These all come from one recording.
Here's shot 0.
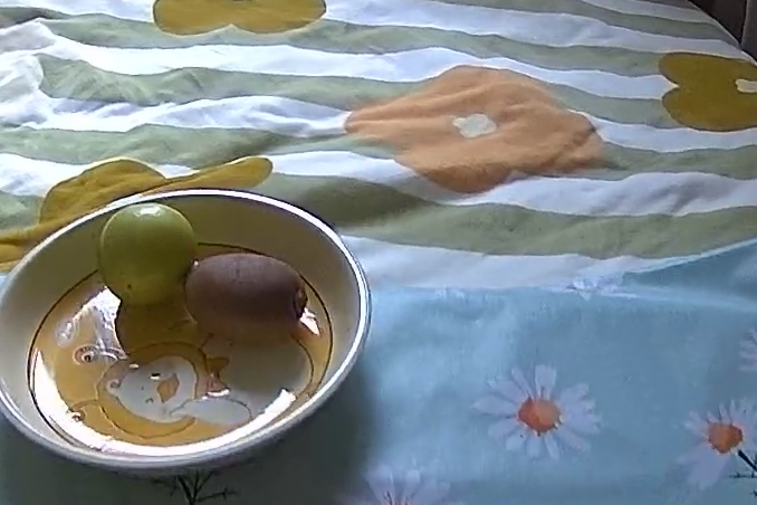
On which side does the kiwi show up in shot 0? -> left
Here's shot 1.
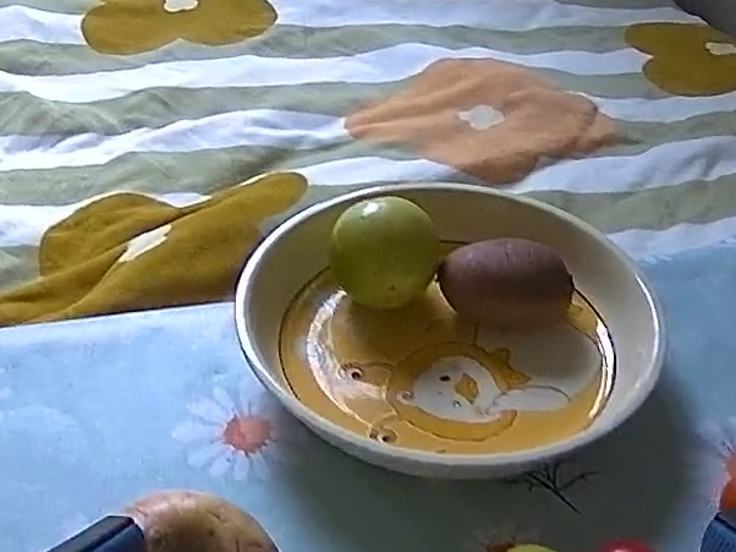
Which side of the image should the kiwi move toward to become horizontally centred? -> left
